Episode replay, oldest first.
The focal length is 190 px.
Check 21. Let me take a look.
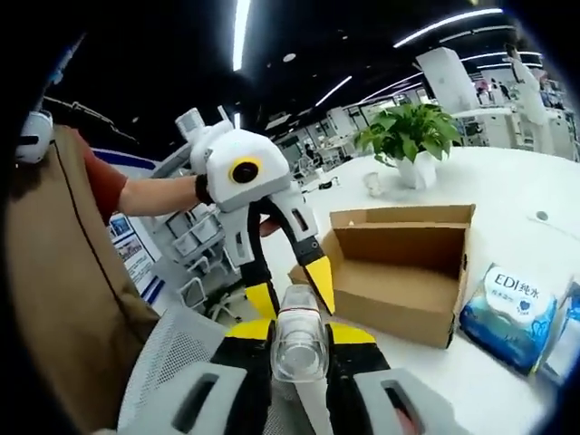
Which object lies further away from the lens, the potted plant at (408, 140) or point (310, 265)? potted plant at (408, 140)
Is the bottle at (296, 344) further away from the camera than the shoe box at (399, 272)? No.
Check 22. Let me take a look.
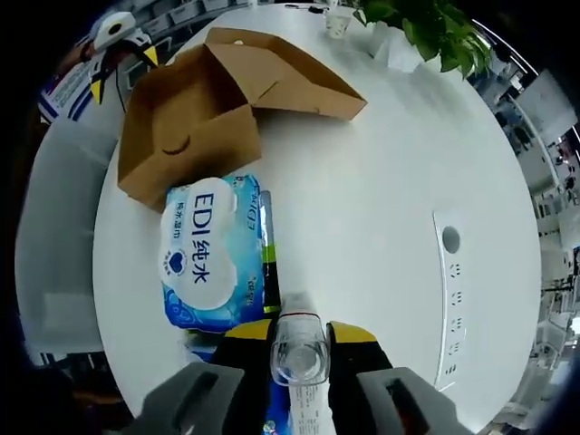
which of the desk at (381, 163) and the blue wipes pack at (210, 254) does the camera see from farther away desk
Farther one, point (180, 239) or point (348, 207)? point (348, 207)
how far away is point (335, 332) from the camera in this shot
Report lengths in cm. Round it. 9
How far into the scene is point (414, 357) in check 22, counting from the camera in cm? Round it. 18
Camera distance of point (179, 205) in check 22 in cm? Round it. 14
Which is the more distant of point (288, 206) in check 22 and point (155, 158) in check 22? point (288, 206) in check 22
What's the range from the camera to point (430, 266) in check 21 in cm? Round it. 29
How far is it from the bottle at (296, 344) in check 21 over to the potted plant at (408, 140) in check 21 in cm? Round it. 56
